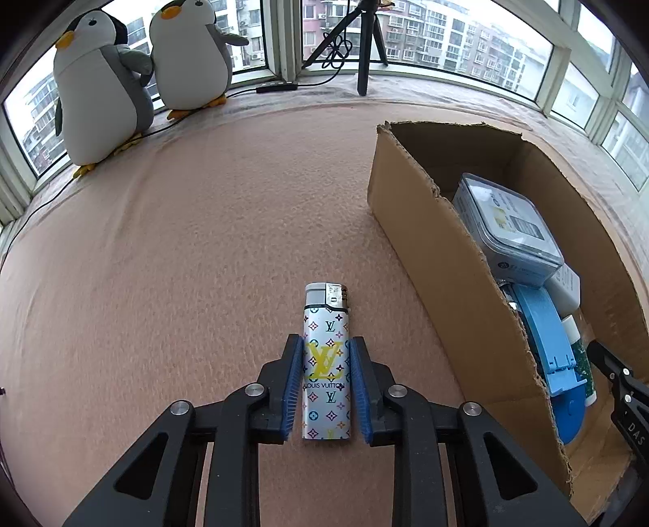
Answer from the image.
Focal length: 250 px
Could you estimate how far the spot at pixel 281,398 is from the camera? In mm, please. approximately 75 millimetres
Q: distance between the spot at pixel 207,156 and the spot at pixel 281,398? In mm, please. approximately 246 millimetres
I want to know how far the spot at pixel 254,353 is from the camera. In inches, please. approximately 4.9 inches
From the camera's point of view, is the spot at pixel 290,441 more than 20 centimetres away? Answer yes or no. no
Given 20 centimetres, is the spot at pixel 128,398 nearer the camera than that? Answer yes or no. yes
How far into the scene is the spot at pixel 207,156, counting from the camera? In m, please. approximately 0.219 metres
